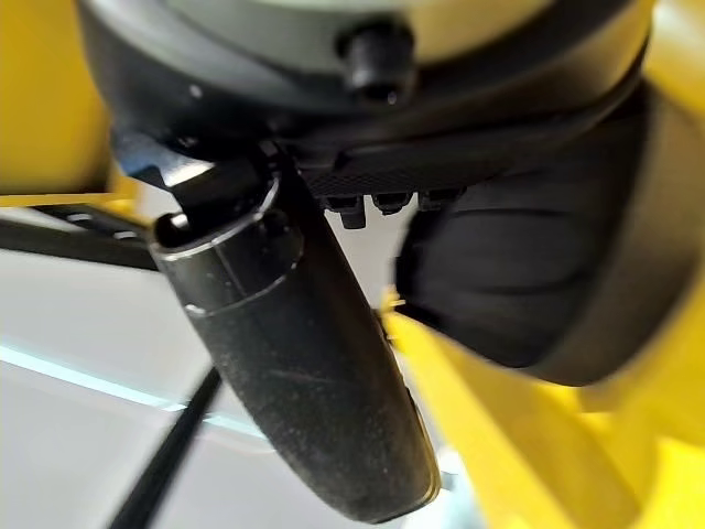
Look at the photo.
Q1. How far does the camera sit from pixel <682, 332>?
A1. 12.0 cm

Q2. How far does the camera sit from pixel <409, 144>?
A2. 5.7 cm

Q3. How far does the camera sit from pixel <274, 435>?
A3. 6.4 cm

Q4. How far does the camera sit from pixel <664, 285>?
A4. 13.1 cm

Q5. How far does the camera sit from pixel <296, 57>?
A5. 4.3 cm

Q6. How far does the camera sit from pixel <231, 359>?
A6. 5.7 cm

